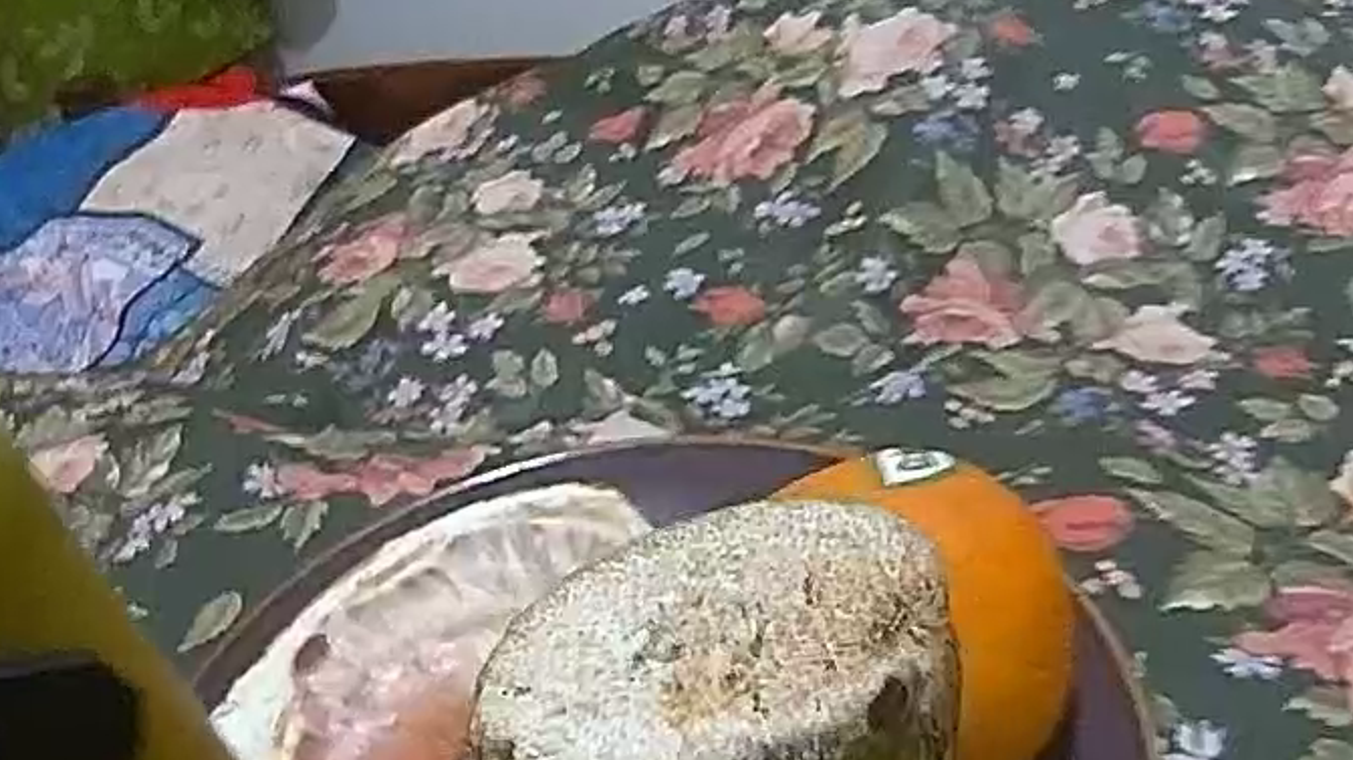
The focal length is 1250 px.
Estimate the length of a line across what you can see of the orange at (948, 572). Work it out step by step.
Actual span: about 5.7 cm
Edge pixels: (877, 450), (1047, 743)
Span in pixels = sqrt((1047 - 877)^2 + (743 - 450)^2) = 339 px
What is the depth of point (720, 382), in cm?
42.2
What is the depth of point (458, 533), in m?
0.263
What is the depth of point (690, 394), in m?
0.414
